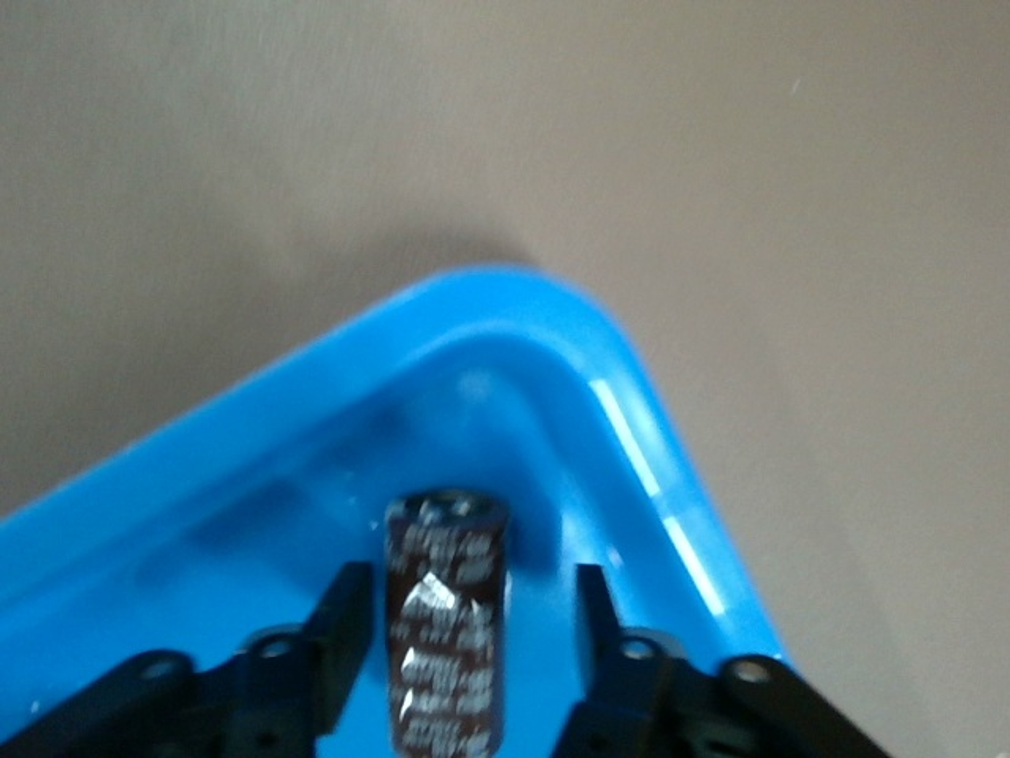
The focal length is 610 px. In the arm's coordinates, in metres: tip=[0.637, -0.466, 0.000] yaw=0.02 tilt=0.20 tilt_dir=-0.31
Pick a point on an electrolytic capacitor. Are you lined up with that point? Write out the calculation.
Electrolytic capacitor: pixel (450, 616)
Where the gripper would land: (471, 617)
Offset right in the image ~ -0.008 m
Offset up in the image ~ 0.017 m
Image right, in the arm's axes = (cos(yaw), sin(yaw)) = (cos(0.02), sin(0.02)) = (1.000, 0.020)
Image up, in the arm's axes = (-sin(yaw), cos(yaw)) = (-0.020, 1.000)
Move = offset right * image right + offset up * image up = -0.008 * (1.000, 0.020) + 0.017 * (-0.020, 1.000) = (-0.008, 0.017) m
Target = tip + move = (0.637, -0.466) + (-0.008, 0.017) = (0.629, -0.449) m
Distance to move = sqrt((-0.008)**2 + 0.017**2) = 0.019 m
Lined up (within 0.02 m)? 0.019 < 0.02, so yes
